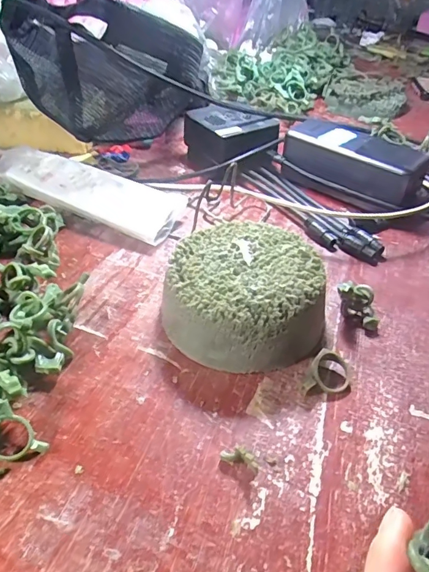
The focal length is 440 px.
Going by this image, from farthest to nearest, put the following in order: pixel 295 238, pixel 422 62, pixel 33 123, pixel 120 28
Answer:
1. pixel 422 62
2. pixel 33 123
3. pixel 120 28
4. pixel 295 238

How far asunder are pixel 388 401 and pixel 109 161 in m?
0.359

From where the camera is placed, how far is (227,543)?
0.199 meters

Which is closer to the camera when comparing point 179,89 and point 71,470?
point 71,470

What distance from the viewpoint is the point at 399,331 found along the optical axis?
30.0cm

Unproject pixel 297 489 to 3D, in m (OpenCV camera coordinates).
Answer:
(0.041, 0.101, 0.219)

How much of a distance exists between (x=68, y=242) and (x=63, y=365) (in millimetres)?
136

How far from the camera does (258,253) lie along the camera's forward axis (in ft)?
0.944

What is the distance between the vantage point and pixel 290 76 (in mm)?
595

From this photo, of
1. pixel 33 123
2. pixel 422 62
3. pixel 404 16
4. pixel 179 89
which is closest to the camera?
pixel 179 89

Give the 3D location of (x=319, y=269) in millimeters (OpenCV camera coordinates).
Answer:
(68, -11, 284)

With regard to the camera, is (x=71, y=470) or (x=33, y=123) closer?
(x=71, y=470)

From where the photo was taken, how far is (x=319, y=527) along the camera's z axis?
0.205 m

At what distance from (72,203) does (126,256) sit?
0.075 meters

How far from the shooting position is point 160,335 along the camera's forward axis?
0.962 feet

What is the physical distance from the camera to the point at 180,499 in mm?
214

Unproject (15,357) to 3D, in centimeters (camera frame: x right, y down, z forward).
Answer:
(-11.5, 4.2, 25.4)

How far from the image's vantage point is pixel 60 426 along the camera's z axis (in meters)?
0.242

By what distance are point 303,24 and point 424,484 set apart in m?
0.699

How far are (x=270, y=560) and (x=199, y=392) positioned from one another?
0.307 feet

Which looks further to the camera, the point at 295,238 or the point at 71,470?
the point at 295,238

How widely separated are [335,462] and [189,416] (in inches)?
3.22

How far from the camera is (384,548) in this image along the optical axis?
138 mm
